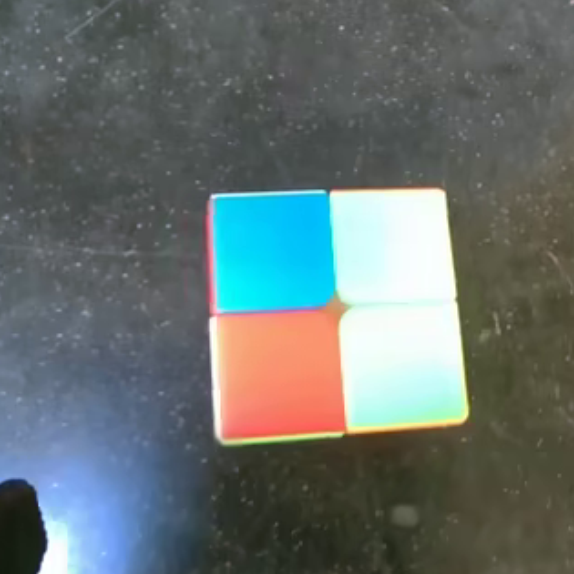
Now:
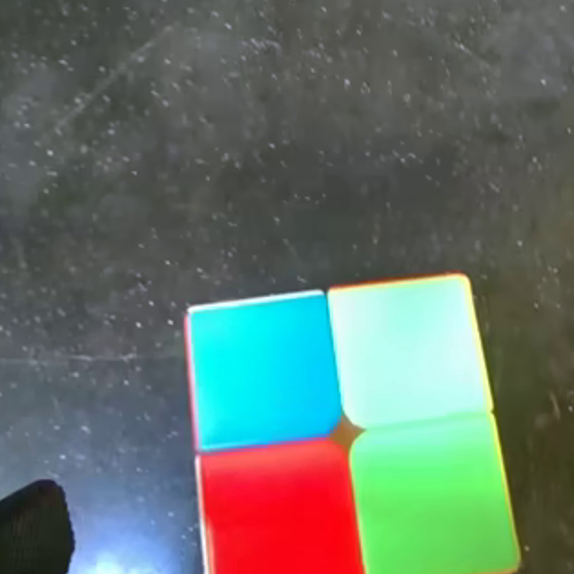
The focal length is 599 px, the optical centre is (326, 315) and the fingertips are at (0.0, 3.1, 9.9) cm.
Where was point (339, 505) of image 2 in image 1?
[328, 362]
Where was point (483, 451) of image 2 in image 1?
[446, 328]
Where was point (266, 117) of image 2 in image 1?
[267, 50]
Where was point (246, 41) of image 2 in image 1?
out of view
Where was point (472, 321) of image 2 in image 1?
[446, 228]
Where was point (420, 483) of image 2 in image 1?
[394, 350]
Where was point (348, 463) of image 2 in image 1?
[338, 331]
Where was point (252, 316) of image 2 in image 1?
[265, 205]
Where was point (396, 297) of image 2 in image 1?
[386, 202]
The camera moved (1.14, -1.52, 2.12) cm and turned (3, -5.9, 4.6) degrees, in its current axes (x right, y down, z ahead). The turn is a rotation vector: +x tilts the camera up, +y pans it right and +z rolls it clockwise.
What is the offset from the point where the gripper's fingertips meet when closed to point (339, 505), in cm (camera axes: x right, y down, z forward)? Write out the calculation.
Same point in image 1: (328, 362)
Lens distortion: small
With the camera's turn undone = (328, 362) rotated by (-3, 5.9, -4.6) degrees = (395, 391)
Parallax in y = 391 − 505 = -114 px
Pixels from centre = 391 − 315 = 76 px
Depth = (focal length × move down − pixels from centre × move ahead) ÷ parallax = (599 × (-1.52) − 76 × 2.12) ÷ (-114) = (-910.48 − 161.12) ÷ (-114) = -1071.6 ÷ (-114) = 9.4 cm
Right of the camera = (x − centre x) × depth ÷ focal length = (339 − 326) × 9.4 ÷ 599 = 0.2 cm
Down from the camera = (y − centre y) × depth ÷ focal length = (505 − 315) × 9.4 ÷ 599 = 3.0 cm
Offset = (right, down, depth) − fingertips = (0.2, 3.0, 9.4) − (0.0, 3.1, 9.9) = (0.2, -0.1, -0.5) cm
Between the fingers? yes
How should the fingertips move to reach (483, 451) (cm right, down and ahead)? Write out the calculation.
Same point in image 1: (446, 328)
Lens distortion: small
With the camera's turn undone = (446, 328) rotated by (-3, 5.9, -4.6) degrees = (514, 348)
Parallax in y = 348 − 451 = -103 px
Pixels from centre = 348 − 315 = 33 px
Depth = (focal length × move down − pixels from centre × move ahead) ÷ parallax = (599 × (-1.52) − 33 × 2.12) ÷ (-103) = (-910.48 − 69.96) ÷ (-103) = -980.44 ÷ (-103) = 9.5 cm
Right of the camera = (x − centre x) × depth ÷ focal length = (483 − 326) × 9.5 ÷ 599 = 2.5 cm
Down from the camera = (y − centre y) × depth ÷ focal length = (451 − 315) × 9.5 ÷ 599 = 2.2 cm
Offset = (right, down, depth) − fingertips = (2.5, 2.2, 9.5) − (0.0, 3.1, 9.9) = (2.5, -0.9, -0.4) cm
Between the fingers? maybe
